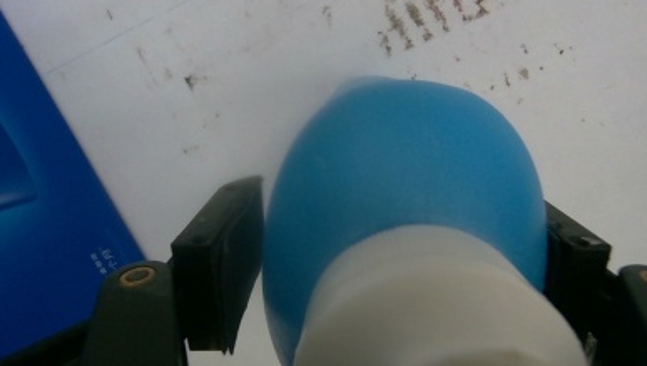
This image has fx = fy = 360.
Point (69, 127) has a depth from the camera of 0.228 m.
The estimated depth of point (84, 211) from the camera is 0.216 m.
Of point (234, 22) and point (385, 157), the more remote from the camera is point (234, 22).
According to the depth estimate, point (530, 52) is 0.202 m from the camera.
